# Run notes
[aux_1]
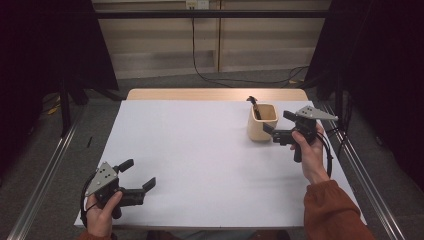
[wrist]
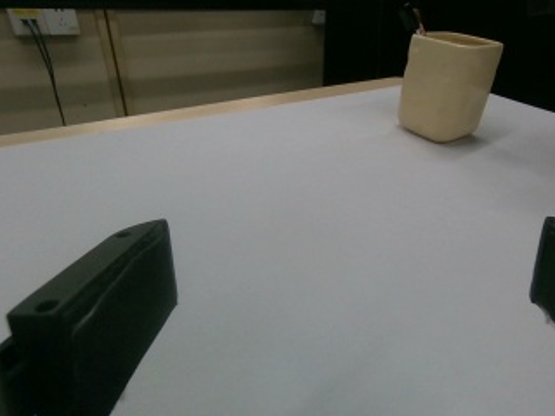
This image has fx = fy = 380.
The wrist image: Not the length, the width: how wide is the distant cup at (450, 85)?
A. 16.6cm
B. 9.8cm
B
